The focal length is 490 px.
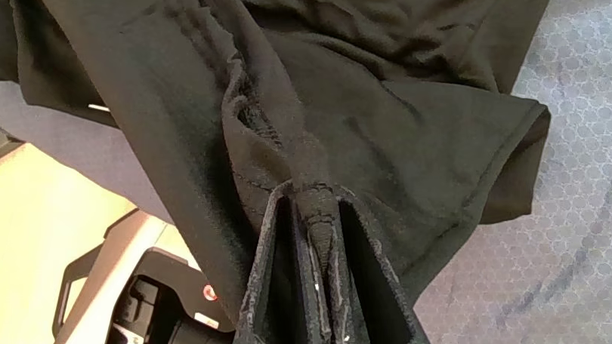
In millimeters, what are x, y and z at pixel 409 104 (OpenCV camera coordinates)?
(49, -32, 238)

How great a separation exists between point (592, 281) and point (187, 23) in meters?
0.26

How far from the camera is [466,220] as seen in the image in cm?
22.5

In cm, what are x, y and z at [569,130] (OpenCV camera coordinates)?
(14.7, -2.3, 28.4)

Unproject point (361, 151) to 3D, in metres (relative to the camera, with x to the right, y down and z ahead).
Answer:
(0.025, -0.009, 0.229)

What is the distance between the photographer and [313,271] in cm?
9.6

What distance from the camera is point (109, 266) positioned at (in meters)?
0.76

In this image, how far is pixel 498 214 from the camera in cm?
27.2

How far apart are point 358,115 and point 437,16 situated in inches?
3.38

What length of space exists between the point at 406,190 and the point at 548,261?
129 mm

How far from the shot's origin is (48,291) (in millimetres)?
1066

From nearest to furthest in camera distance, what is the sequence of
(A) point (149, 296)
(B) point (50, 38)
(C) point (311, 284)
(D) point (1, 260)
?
(C) point (311, 284) → (B) point (50, 38) → (A) point (149, 296) → (D) point (1, 260)

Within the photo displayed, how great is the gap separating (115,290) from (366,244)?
2.459ft

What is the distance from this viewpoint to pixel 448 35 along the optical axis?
0.27m

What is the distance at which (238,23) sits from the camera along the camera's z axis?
21.0cm

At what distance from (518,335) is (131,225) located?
0.59 metres

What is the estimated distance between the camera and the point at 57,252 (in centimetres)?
105.1

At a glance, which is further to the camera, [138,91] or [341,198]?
[138,91]

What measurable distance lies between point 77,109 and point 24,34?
2.44 inches

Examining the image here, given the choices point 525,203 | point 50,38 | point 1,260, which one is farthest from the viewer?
point 1,260

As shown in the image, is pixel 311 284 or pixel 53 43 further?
pixel 53 43

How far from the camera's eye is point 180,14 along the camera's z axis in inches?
8.23
